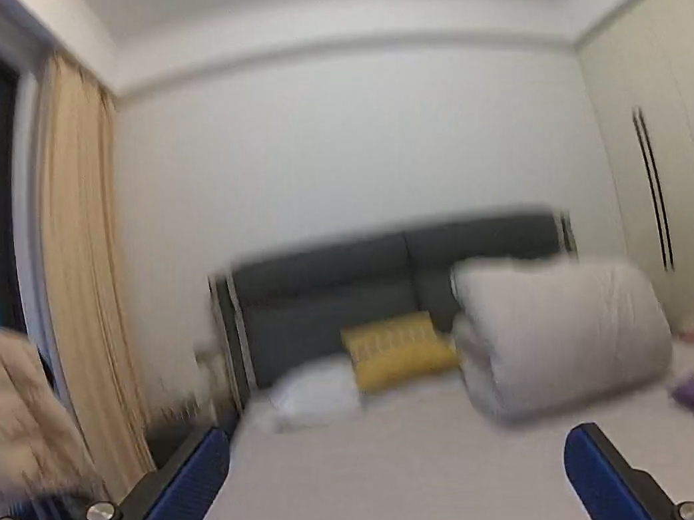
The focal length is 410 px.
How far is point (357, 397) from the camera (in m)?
1.571
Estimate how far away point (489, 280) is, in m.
1.206
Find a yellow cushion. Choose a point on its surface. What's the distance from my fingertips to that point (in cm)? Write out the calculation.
Where the fingertips would meet: pixel (405, 413), depth ≈ 12.9 cm
Yellow cushion: pixel (392, 351), depth ≈ 162.8 cm
Forward = object depth - fingertip depth = 162.8 - 12.9 = 149.9 cm
Right of the fingertips ≈ -3.9 cm
Down from the fingertips ≈ 16.6 cm
Total distance = sqrt(forward^2 + right^2 + down^2) = sqrt(149.9^2 + (-3.9)^2 + 16.6^2) = 150.9 cm
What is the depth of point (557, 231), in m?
2.229
